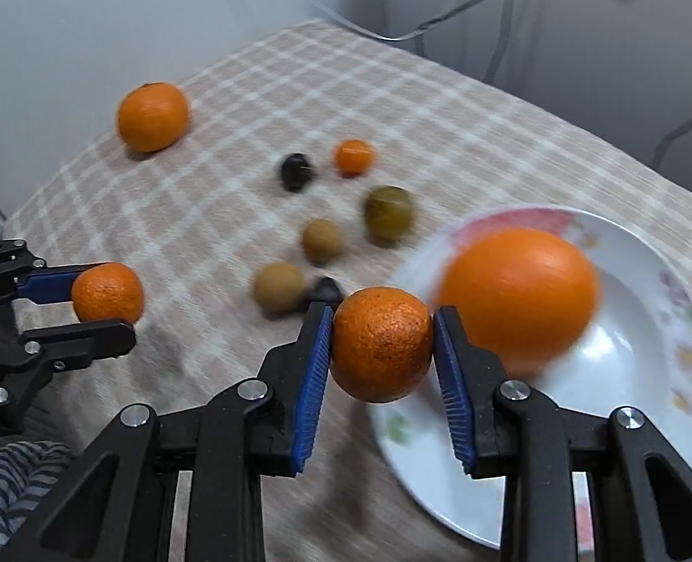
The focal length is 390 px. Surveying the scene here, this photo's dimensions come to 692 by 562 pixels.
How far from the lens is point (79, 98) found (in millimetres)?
318

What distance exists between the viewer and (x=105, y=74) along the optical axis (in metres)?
0.322

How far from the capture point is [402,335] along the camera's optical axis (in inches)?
4.69

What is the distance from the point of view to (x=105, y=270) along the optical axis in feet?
0.503

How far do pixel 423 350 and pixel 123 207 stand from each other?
27.0 centimetres

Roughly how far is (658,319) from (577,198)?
111 mm

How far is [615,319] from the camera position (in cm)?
18.0

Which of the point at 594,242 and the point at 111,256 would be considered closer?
the point at 594,242

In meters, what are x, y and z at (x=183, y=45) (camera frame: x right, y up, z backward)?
(-0.195, 0.260, -0.364)

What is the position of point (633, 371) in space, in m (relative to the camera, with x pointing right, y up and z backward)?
(0.148, -0.055, -0.163)

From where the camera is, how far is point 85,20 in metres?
0.265

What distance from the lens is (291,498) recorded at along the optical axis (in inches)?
6.54

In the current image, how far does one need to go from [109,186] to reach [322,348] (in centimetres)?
29.5

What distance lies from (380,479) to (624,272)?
0.554 ft

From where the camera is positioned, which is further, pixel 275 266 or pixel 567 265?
pixel 275 266

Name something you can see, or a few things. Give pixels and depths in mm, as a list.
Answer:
- plate (629, 388): 159 mm

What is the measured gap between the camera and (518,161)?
0.261m

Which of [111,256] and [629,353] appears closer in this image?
[629,353]
